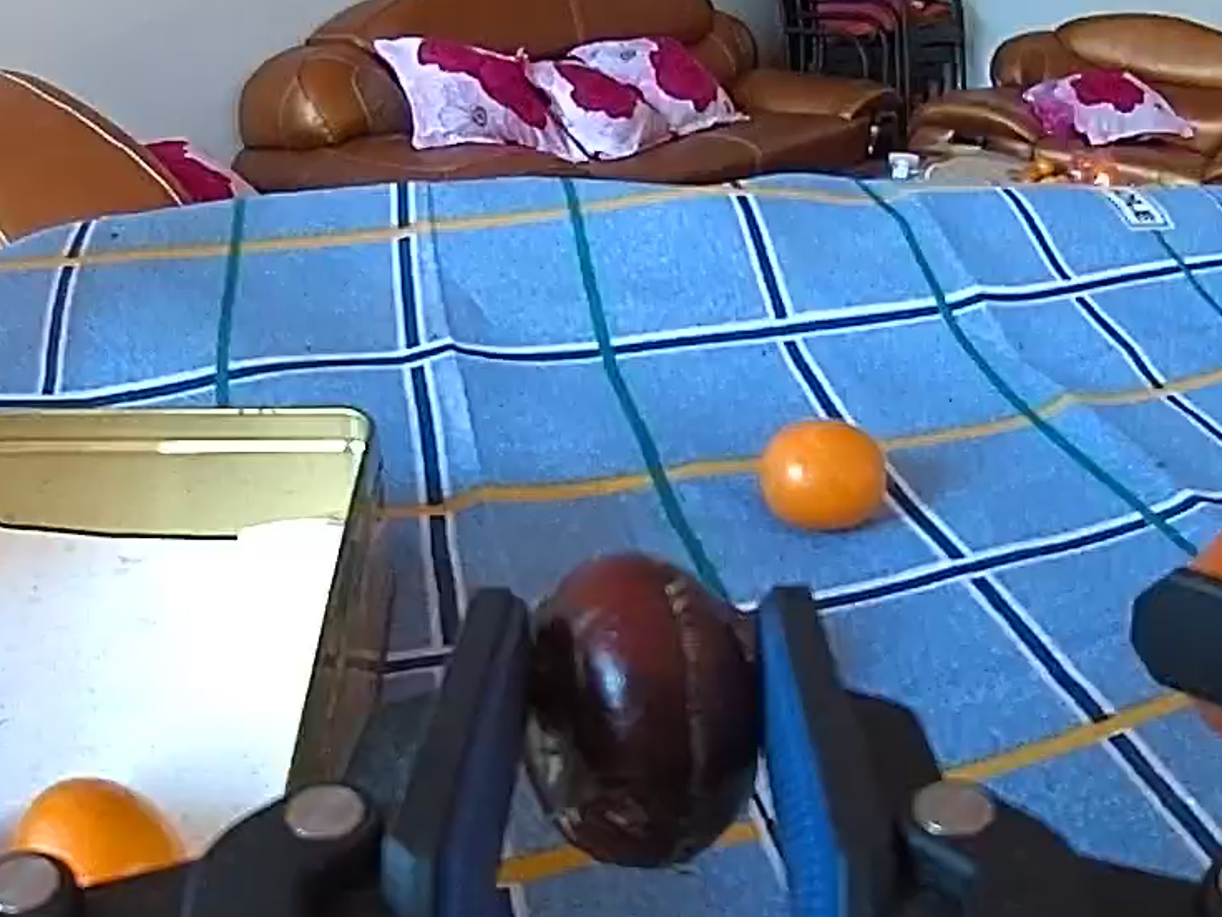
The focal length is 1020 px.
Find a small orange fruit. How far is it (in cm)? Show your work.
Position in the image: (821, 467)
Opposite edges: (759, 475), (885, 475)
Apparent span = 885 − 759 = 126 px
Physical span ≈ 4.1 cm
Depth = focal length × physical span ÷ apparent span = 1020 × 4.1 ÷ 126 = 33.2 cm
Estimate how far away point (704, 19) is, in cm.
355.9
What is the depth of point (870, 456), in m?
0.32
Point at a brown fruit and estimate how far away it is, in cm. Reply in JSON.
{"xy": [646, 691], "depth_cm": 10.4}
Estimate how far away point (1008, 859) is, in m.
0.07
